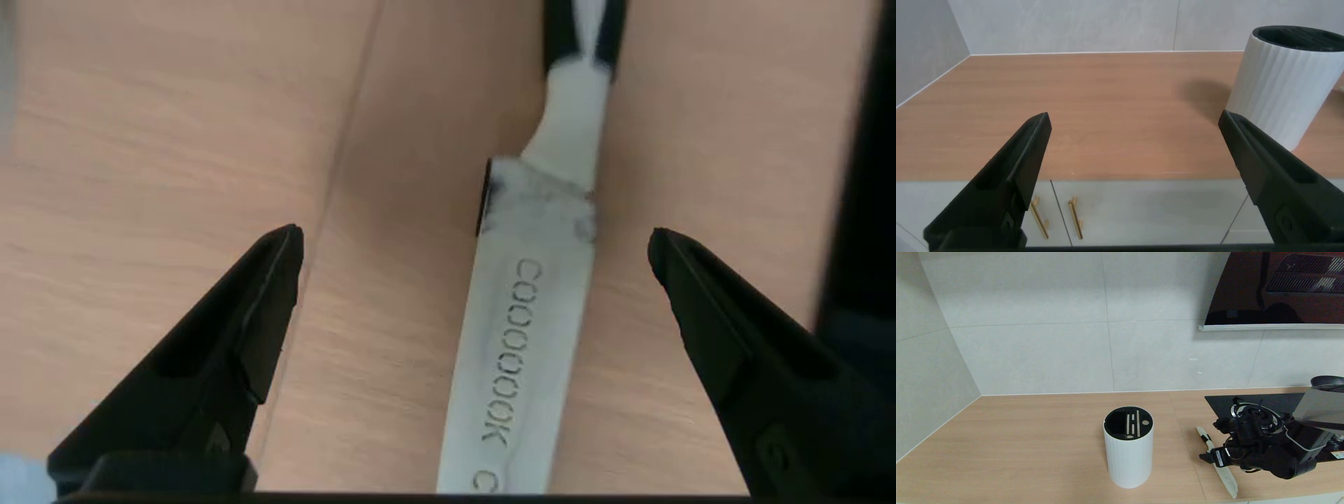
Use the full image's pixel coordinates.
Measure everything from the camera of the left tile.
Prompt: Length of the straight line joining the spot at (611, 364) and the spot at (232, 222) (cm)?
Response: 15.6cm

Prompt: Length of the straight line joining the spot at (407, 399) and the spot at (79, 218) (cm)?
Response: 15.0cm

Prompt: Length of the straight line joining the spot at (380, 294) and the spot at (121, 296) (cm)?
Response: 10.4cm

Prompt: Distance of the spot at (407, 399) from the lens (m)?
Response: 0.175m

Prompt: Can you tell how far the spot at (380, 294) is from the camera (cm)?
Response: 17.7cm

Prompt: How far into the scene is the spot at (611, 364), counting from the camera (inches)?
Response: 6.8in

